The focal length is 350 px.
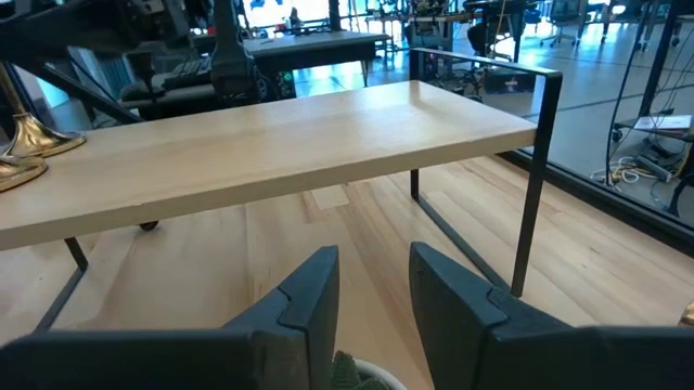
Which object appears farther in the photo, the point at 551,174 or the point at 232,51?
the point at 232,51

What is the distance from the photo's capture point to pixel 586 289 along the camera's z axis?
293mm

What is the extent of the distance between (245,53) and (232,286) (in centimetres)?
45.4

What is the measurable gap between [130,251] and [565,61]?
16.674 feet

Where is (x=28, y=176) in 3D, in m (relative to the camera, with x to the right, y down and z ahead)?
(-0.206, -0.013, 0.226)

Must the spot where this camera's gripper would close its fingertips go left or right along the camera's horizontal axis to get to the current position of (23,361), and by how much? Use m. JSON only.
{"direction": "left", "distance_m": 0.042}

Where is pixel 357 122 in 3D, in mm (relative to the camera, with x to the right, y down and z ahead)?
(9, -57, 270)

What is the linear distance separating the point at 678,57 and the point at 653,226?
3.745 metres

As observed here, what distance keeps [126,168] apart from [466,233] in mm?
319

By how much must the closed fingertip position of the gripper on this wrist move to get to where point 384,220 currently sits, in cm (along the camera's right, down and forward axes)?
(3.5, 1.0, 30.8)

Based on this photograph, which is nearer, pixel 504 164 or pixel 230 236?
pixel 230 236

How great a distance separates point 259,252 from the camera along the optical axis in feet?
1.263

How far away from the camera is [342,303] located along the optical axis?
1.006ft

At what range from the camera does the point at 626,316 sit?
26.6 centimetres

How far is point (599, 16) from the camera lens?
3.965 metres

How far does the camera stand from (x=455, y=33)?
4514 millimetres

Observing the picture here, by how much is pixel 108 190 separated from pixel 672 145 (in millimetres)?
3108

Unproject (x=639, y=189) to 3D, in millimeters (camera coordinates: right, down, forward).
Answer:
(1654, -41, 1956)

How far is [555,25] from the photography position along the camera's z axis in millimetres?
4187

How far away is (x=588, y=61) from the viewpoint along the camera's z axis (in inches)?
160.20

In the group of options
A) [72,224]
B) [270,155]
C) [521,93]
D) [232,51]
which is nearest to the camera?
[72,224]

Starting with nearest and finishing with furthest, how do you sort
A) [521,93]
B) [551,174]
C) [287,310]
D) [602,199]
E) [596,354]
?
1. [596,354]
2. [287,310]
3. [602,199]
4. [551,174]
5. [521,93]

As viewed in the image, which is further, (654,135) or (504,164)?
(654,135)

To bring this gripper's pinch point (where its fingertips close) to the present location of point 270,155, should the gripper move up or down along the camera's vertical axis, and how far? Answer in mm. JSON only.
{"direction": "up", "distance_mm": 45}

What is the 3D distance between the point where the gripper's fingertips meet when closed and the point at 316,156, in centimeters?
11.7

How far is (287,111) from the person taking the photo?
12.83 inches

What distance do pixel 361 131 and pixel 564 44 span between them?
5137 millimetres
